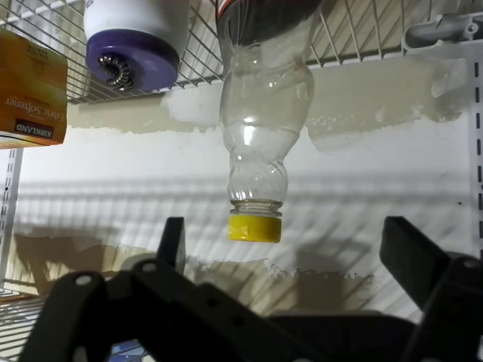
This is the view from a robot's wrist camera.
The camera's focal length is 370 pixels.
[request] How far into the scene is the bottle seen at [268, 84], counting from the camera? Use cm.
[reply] around 25.8 centimetres
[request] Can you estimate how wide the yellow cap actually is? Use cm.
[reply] around 1.6 centimetres
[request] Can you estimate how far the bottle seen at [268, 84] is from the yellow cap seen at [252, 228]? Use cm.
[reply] around 10.2 centimetres
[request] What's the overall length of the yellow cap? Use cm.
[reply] around 3.3 centimetres
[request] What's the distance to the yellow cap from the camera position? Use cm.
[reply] around 23.3 centimetres
